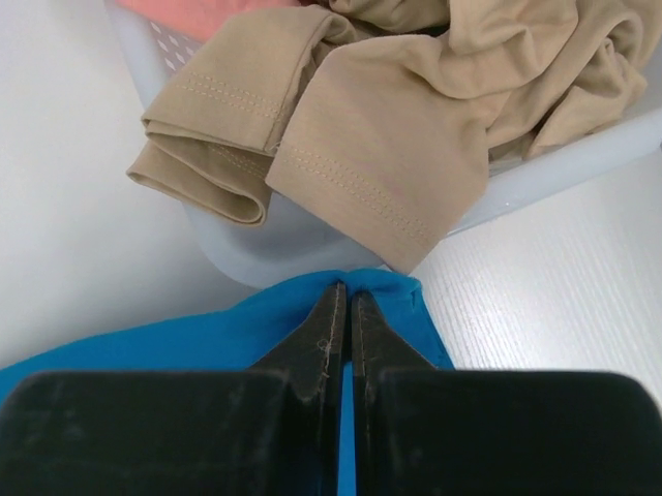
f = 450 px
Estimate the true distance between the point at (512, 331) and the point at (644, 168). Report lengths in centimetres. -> 14.3 centimetres
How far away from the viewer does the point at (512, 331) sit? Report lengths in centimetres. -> 28.5 centimetres
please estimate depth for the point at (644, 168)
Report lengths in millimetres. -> 288 millimetres
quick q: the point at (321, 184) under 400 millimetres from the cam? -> Yes
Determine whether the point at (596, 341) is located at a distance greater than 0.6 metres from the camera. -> No
